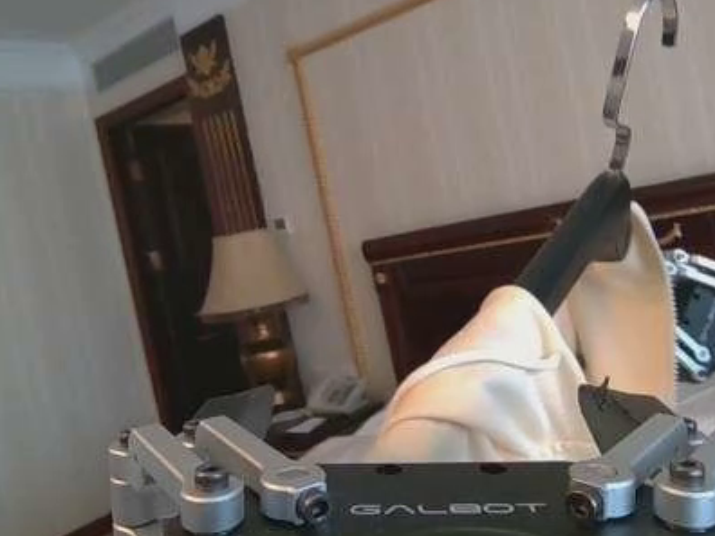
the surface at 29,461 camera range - 344 cm.
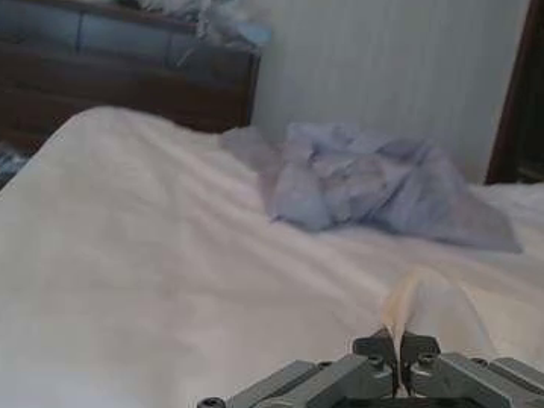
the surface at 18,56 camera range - 260 cm.
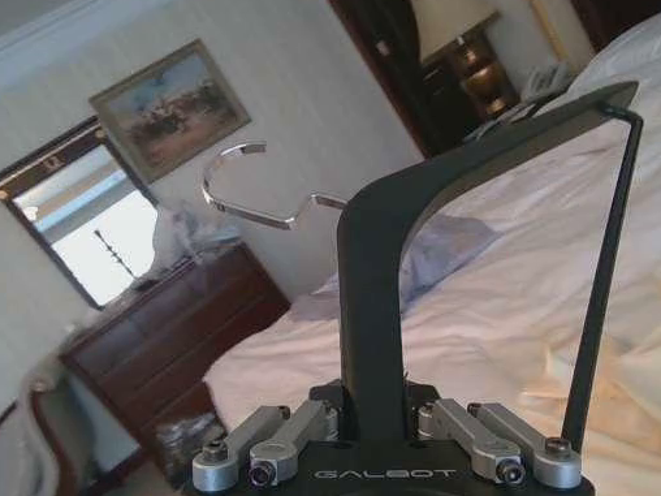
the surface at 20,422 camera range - 242 cm.
